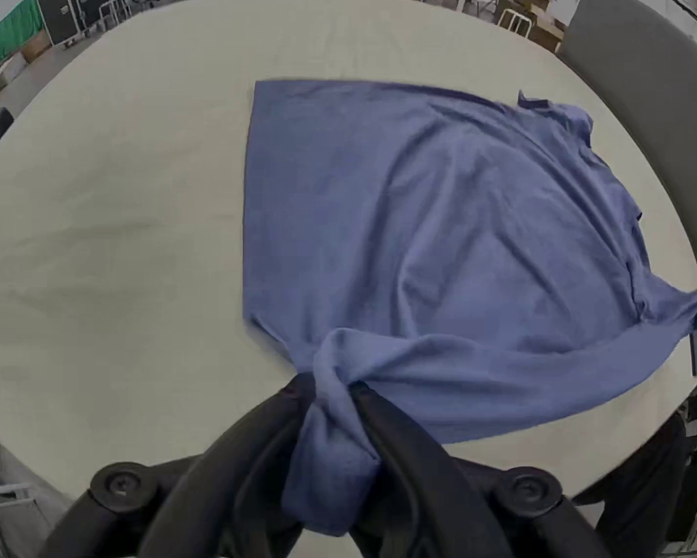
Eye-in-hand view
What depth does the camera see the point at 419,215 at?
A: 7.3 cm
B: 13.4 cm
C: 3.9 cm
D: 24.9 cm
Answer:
D
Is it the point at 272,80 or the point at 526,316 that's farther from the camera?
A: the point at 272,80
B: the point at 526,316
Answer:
A
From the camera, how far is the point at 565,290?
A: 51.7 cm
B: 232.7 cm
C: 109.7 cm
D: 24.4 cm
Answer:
D
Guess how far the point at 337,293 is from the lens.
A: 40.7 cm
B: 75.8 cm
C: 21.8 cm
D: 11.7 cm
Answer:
C
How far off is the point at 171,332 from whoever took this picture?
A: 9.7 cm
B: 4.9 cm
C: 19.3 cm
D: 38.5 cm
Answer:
C
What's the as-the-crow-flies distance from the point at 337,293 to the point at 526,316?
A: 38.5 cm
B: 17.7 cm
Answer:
B
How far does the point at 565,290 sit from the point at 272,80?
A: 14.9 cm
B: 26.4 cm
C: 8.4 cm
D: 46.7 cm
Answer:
D
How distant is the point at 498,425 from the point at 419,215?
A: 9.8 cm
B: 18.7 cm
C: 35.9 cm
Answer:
B
